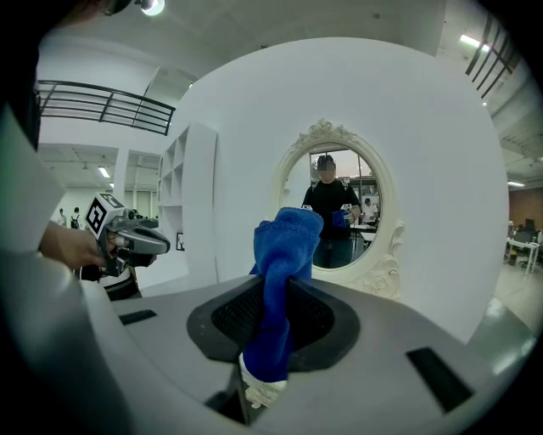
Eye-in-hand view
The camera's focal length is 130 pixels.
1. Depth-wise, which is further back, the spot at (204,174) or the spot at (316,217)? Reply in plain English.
Between the spot at (204,174) and the spot at (316,217), the more distant from the lens is the spot at (204,174).
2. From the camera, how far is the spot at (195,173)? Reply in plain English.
In camera coordinates, the spot at (195,173) has a depth of 33.9 in.
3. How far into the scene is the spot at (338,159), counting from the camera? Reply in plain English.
The z-distance from the camera to the spot at (338,159) is 20.0 in.
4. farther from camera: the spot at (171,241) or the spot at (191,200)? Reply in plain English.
Looking at the spot at (171,241) and the spot at (191,200), the one further back is the spot at (171,241).
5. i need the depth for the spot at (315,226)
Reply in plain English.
The range from the camera to the spot at (315,226) is 4.3 in.
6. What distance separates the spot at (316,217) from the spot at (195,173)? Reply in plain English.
The distance from the spot at (316,217) to the spot at (195,173) is 40.5 in.
